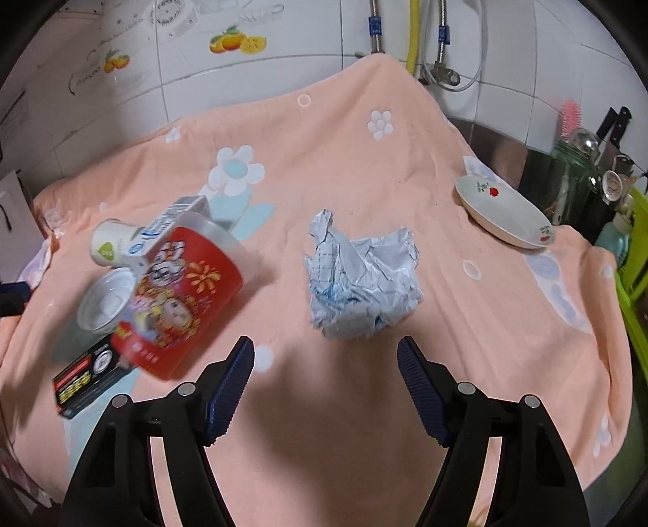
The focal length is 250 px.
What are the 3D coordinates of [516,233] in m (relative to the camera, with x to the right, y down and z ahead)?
(0.273, -0.059, 0.271)

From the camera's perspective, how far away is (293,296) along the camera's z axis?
219 mm

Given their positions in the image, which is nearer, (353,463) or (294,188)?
(353,463)

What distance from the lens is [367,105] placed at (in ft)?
1.02

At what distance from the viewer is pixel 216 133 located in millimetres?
345

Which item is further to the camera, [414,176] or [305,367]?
[414,176]

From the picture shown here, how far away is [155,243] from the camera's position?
18.2 cm

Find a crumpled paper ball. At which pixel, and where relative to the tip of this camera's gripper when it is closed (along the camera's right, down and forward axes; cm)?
(362,279), offset (2.7, -3.4, 5.0)

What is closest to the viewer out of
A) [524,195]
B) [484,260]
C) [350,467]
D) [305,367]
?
[350,467]

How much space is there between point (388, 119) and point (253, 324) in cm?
33.3

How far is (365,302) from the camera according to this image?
0.16 meters

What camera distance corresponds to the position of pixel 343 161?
0.34m

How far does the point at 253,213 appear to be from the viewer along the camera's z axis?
1.074ft

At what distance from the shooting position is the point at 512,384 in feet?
0.45

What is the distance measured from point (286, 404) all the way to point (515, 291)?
0.825ft

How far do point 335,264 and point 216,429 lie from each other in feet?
0.44

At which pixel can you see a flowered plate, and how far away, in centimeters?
(502, 215), 30.6 centimeters

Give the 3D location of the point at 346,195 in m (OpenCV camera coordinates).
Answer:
(0.032, -0.111, 0.333)

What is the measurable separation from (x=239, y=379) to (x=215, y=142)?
0.40 meters
